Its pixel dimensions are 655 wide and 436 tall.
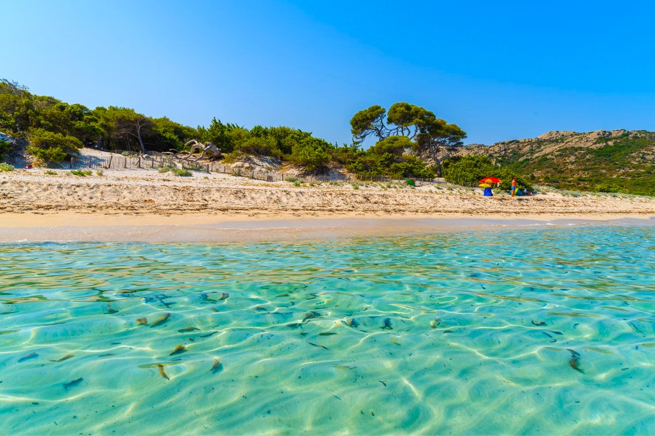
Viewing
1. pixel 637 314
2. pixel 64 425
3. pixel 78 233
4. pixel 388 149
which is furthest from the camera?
pixel 388 149

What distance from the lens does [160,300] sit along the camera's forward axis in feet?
10.9

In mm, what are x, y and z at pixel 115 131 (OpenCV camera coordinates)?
(-24123, -9929, 34688)

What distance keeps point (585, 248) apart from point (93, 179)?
74.8 ft

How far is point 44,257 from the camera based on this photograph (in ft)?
17.5

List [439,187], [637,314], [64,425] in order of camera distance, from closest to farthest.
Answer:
[64,425] → [637,314] → [439,187]

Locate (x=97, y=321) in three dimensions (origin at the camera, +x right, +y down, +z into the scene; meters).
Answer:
(-2.06, 0.93, 2.72)

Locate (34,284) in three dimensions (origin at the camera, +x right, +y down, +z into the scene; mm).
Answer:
(-3614, 819, 3754)

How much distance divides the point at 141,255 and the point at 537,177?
255 ft

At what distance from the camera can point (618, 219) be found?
1842 cm

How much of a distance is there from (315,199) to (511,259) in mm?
12884

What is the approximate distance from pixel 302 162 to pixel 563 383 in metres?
32.5

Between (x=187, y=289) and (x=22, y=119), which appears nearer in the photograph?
(x=187, y=289)

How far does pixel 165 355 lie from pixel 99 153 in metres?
34.5

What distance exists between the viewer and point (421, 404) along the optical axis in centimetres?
177

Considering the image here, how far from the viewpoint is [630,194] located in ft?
116

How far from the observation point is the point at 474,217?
15.8 m

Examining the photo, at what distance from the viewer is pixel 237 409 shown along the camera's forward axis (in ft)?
5.44

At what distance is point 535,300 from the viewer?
3.54m

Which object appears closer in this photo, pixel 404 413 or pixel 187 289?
pixel 404 413

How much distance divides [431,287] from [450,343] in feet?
5.29

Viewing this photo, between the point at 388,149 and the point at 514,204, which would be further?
the point at 388,149

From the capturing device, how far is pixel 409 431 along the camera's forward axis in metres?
1.55
